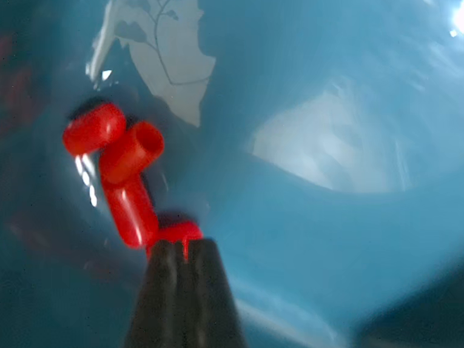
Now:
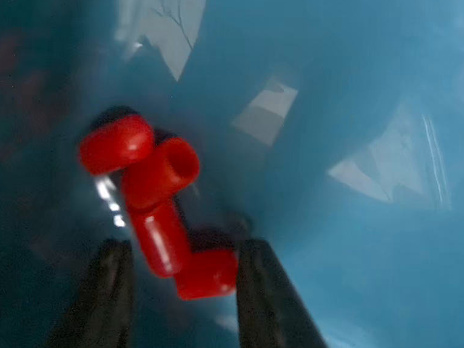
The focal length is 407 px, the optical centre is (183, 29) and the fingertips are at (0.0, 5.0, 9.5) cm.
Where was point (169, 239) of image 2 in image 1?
[138, 212]
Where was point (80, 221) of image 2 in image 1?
[61, 197]
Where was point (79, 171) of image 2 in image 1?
[61, 153]
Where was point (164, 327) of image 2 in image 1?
[122, 288]
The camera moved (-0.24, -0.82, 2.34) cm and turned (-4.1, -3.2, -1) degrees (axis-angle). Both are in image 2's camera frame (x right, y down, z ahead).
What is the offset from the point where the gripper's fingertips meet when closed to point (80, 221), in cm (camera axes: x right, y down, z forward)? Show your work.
In image 1: (61, 197)
Lens distortion: small
Corrected for the turn = (61, 197) rotated by (4.1, 3.2, 1) degrees = (86, 160)
Disparity in y = 160 - 221 = -61 px
Pixels from centre = 160 - 29 = 131 px
Depth = (focal length · move down - pixels from centre · move ahead) / disparity = (407 · (-0.82) - 131 · 2.34) / (-61) = (-333.74 - 306.54) / (-61) = -640.28 / (-61) = 10.5 cm
Right of the camera ≈ -2.7 cm
Down from the camera ≈ 4.6 cm
Offset = (right, down, depth) - fingertips = (-2.7, 4.6, 10.5) - (0.0, 5.0, 9.5) = (-2.7, -0.4, 1.0) cm
Between the fingers? maybe
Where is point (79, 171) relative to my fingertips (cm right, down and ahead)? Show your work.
In image 1: (61, 153)
Lens distortion: small
Corrected for the turn = (61, 153) rotated by (4.1, 3.2, 1) degrees = (86, 118)
Disparity in y = 118 - 171 = -53 px
Pixels from centre = 118 - 29 = 89 px
Depth = (focal length · move down - pixels from centre · move ahead) / disparity = (407 · (-0.82) - 89 · 2.34) / (-53) = (-333.74 - 208.26) / (-53) = -542 / (-53) = 10.2 cm
Right of the camera ≈ -2.6 cm
Down from the camera ≈ 3.3 cm
Offset = (right, down, depth) - fingertips = (-2.6, 3.3, 10.2) - (0.0, 5.0, 9.5) = (-2.6, -1.7, 0.7) cm
Between the fingers? maybe
